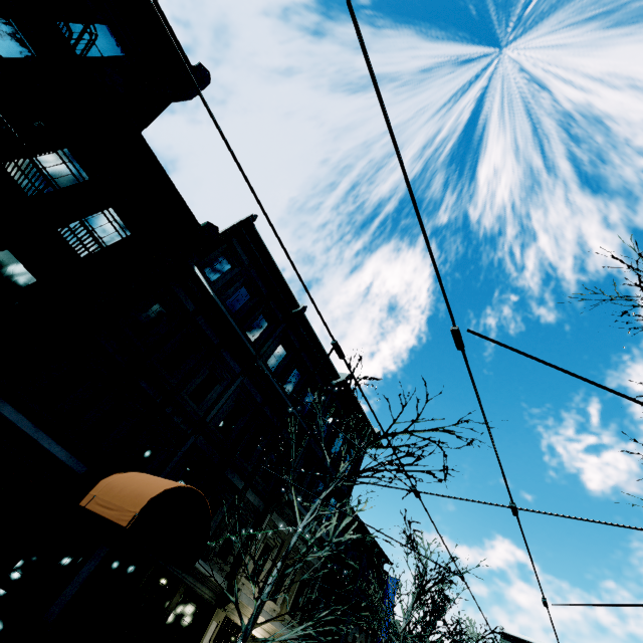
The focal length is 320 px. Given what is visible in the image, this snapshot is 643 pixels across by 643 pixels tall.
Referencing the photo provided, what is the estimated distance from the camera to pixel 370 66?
2.00m

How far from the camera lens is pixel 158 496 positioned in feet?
21.5

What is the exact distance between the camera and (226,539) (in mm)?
12188

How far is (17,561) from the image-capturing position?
24.7 ft

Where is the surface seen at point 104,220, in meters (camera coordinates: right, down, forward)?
(-6.64, -3.10, 9.86)

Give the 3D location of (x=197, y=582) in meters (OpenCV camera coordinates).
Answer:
(-4.17, 8.76, 10.80)

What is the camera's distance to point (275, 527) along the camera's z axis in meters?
13.6

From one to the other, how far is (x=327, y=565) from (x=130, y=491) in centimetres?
1303

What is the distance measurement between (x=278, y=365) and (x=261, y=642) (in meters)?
9.67

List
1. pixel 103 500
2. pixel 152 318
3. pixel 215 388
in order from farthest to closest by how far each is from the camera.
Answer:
pixel 215 388, pixel 152 318, pixel 103 500

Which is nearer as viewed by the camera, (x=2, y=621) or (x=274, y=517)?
(x=2, y=621)

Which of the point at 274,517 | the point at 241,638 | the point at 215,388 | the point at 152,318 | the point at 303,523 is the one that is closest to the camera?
the point at 241,638

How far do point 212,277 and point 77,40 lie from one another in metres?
10.9

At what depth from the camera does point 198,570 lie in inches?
423

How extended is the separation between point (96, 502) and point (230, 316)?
7.93m

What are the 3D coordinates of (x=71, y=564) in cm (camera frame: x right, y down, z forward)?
(-647, 629, 834)

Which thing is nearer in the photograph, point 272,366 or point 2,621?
point 2,621

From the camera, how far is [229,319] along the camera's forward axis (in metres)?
13.2

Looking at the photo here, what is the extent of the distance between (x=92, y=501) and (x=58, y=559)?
2.69 m

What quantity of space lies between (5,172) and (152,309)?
4.96 meters

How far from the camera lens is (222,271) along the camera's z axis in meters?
13.8

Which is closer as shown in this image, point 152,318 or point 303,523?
point 303,523

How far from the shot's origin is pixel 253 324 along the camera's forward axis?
14.8 m
